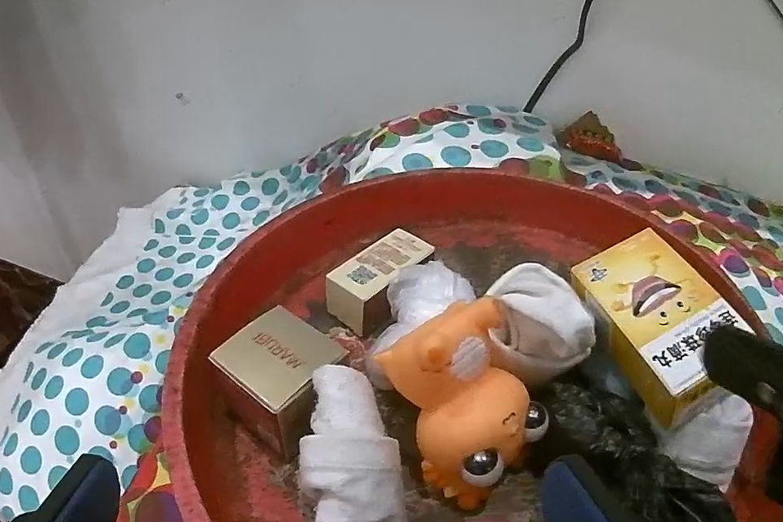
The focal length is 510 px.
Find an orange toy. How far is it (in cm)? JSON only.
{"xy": [464, 413], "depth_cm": 18.5}
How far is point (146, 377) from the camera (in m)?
0.40
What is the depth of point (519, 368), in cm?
20.3
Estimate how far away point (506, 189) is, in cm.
33.2
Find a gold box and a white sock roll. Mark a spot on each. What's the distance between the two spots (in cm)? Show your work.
Gold box: pixel (272, 368), depth: about 20.7 cm
White sock roll: pixel (353, 487), depth: about 16.9 cm
Offset across the image: about 5.0 cm
Depth offset = 20.7 - 16.9 = 3.8 cm
Straight-line distance = sqrt(offset across the image^2 + depth offset^2) = sqrt(5.0^2 + 3.8^2) = 6.3 cm
